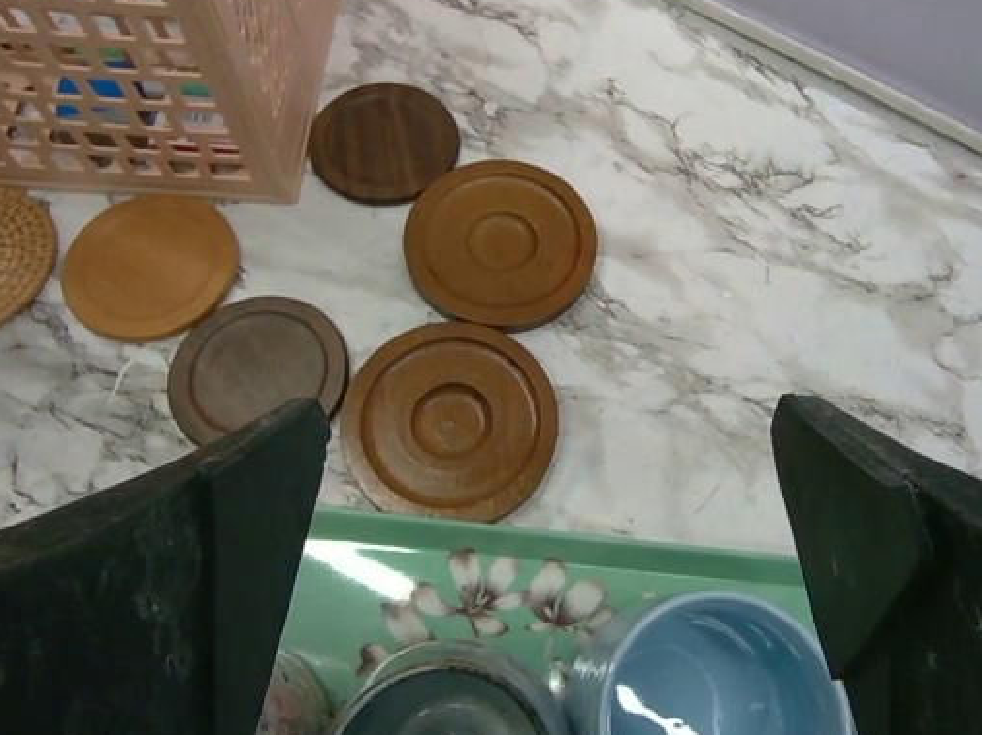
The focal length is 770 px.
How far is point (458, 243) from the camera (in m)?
0.43
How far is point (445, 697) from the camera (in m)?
0.27
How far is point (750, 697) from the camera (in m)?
0.35
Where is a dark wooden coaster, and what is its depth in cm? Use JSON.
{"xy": [383, 138], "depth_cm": 46.3}
